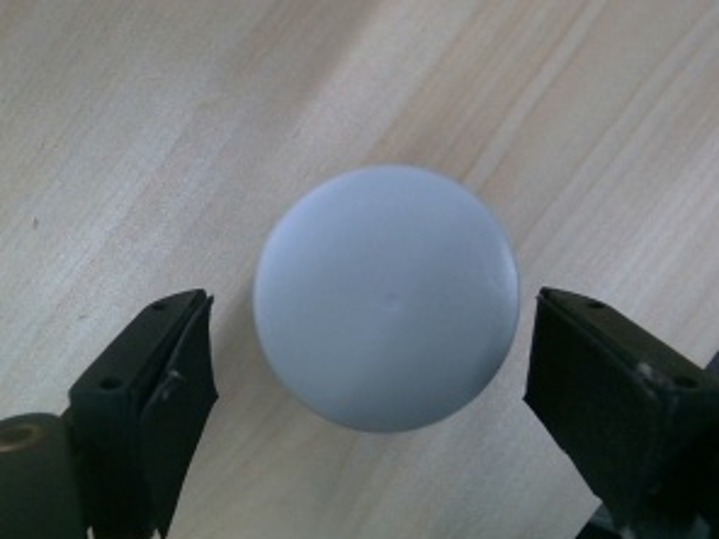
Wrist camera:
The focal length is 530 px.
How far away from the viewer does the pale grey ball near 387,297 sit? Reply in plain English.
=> Seen from the camera, the pale grey ball near 387,297 lies at a depth of 82 millimetres.
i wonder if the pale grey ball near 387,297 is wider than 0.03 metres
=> Yes.
